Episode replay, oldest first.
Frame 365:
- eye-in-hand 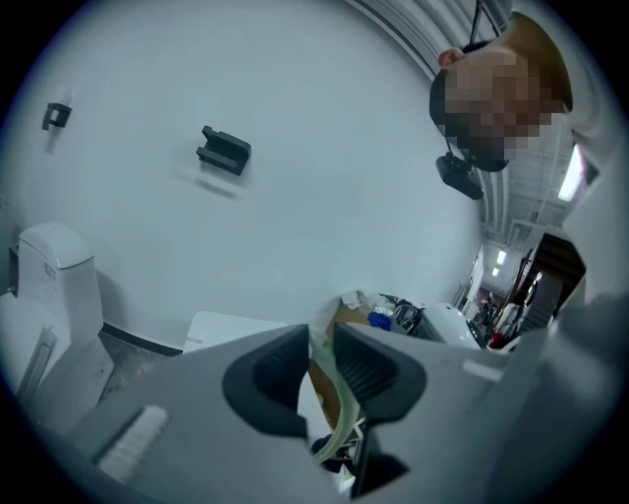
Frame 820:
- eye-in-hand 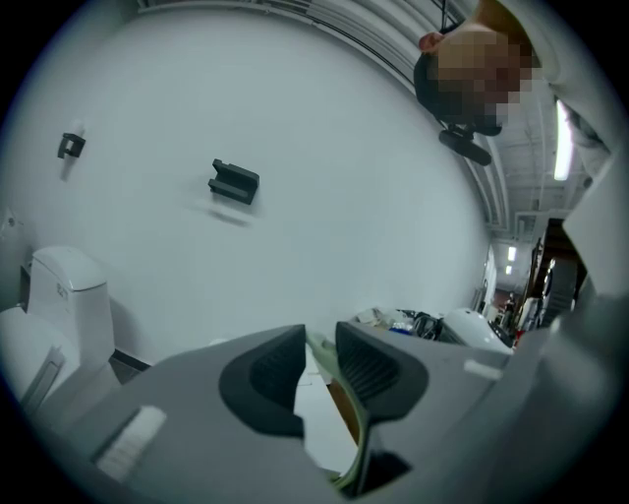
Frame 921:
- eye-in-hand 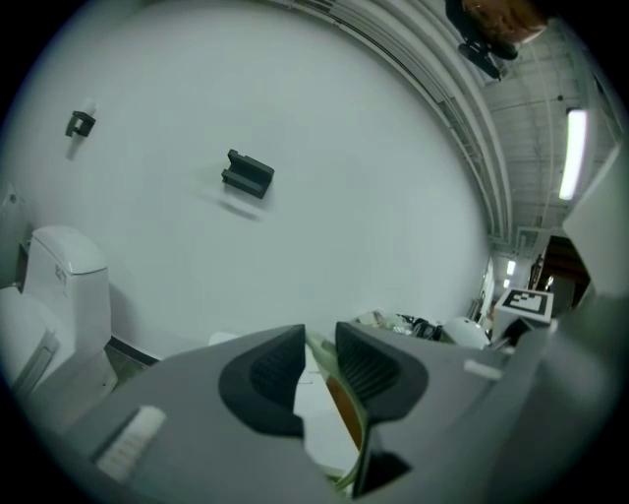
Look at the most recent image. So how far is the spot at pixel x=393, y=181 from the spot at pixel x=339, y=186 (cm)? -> 36.4 cm.
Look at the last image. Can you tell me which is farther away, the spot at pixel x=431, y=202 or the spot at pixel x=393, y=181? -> The spot at pixel x=431, y=202.
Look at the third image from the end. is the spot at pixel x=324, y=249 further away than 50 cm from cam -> Yep.
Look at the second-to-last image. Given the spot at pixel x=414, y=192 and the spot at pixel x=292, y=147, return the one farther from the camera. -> The spot at pixel x=414, y=192.
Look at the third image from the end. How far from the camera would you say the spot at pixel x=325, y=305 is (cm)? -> 82.3 cm.
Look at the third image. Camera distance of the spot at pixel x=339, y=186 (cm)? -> 64.3 cm.
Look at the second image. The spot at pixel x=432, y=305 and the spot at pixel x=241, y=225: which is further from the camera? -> The spot at pixel x=432, y=305.
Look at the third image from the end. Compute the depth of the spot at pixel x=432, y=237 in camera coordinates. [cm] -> 104.6 cm.
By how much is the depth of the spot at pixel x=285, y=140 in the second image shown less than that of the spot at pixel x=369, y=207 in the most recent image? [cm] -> 15.4 cm.
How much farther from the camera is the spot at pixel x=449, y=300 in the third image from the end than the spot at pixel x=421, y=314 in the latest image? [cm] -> 72.6 cm.
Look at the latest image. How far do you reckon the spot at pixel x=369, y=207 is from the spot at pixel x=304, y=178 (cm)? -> 35.3 cm.
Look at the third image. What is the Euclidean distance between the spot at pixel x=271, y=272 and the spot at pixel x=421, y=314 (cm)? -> 125.6 cm.
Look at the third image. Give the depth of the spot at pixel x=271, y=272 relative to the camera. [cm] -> 60.6 cm.
